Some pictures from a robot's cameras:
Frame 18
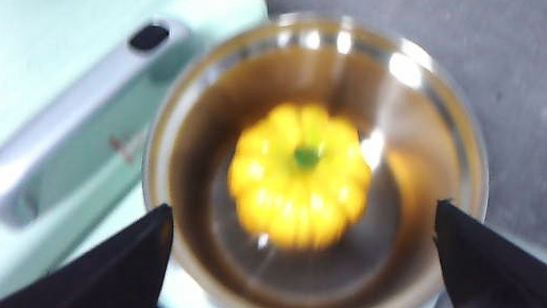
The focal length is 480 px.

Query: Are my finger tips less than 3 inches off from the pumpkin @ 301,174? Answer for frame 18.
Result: No.
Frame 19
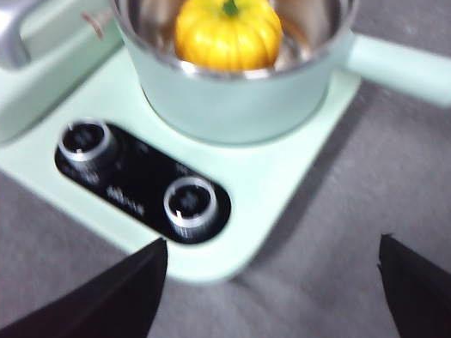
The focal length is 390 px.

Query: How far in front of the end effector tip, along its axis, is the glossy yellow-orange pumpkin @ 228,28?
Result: The glossy yellow-orange pumpkin @ 228,28: 7.3 inches.
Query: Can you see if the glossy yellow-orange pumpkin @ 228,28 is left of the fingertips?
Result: Yes.
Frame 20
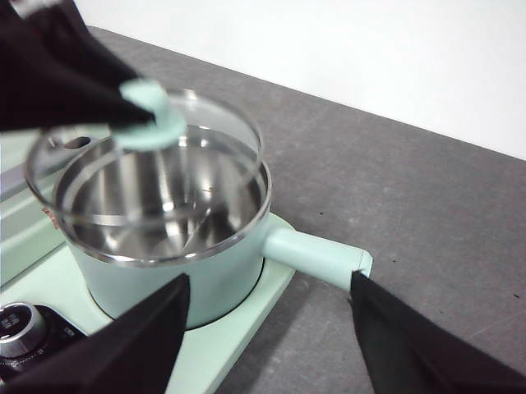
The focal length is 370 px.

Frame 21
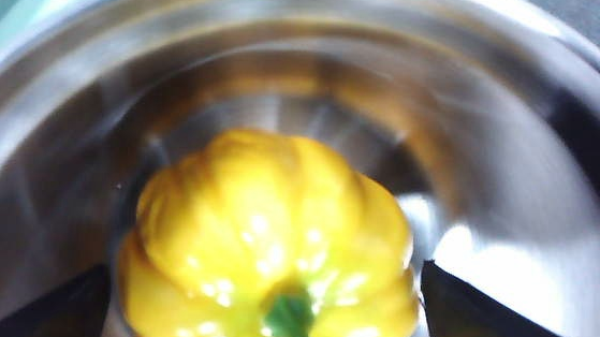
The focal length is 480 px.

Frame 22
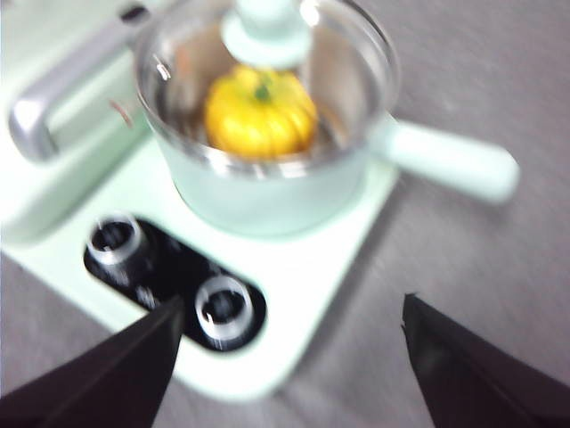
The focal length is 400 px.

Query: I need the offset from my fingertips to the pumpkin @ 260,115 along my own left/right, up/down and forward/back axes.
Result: Go 0.9 inches left, 1.4 inches up and 6.9 inches forward.
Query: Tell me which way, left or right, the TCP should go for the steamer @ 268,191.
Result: Easy: left.
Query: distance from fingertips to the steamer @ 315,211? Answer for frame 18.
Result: Around 4.9 inches, I'd say.
